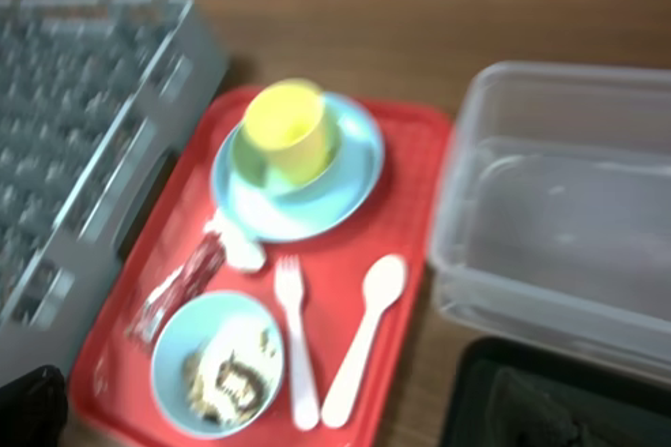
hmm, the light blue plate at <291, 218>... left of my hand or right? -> right
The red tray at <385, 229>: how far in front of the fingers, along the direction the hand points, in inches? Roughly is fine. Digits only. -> 12
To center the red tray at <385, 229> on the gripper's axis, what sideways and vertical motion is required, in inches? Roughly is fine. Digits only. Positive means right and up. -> [4, -4]
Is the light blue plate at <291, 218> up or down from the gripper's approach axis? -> down
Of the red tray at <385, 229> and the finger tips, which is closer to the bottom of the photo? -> the finger tips
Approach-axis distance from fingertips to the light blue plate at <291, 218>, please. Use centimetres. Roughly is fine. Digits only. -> 35
